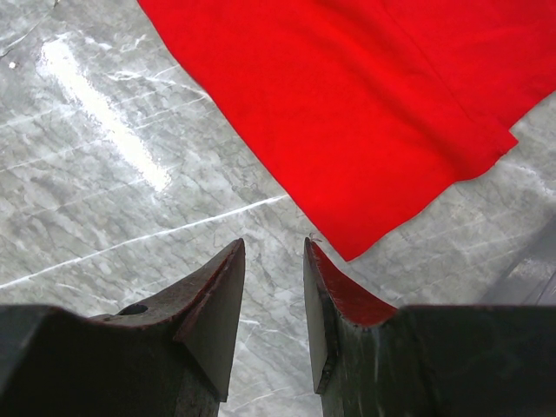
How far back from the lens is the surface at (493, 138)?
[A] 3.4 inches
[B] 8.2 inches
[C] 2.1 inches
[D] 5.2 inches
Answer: B
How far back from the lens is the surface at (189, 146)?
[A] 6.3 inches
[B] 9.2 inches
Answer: B
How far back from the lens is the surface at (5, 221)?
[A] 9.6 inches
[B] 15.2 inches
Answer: A
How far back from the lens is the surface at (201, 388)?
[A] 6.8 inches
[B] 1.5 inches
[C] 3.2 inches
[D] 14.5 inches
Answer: C
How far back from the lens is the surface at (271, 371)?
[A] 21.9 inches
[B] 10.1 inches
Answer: B
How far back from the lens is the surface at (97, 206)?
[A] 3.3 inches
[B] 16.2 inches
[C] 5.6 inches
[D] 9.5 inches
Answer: D
